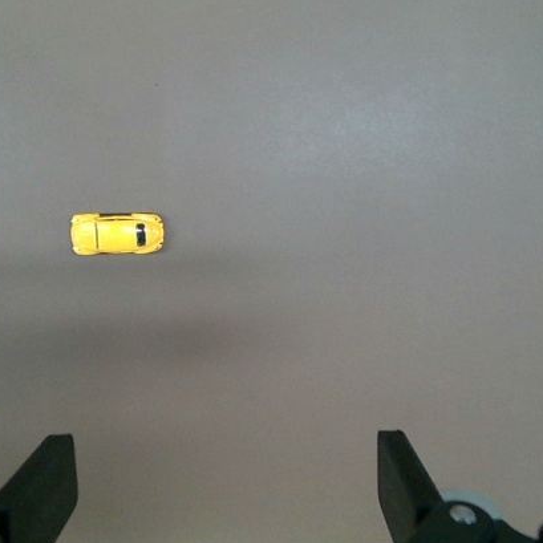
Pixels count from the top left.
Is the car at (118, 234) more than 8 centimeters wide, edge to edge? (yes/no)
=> No
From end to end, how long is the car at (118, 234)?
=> 10.4 centimeters
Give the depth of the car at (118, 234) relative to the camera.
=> 56.7 centimeters
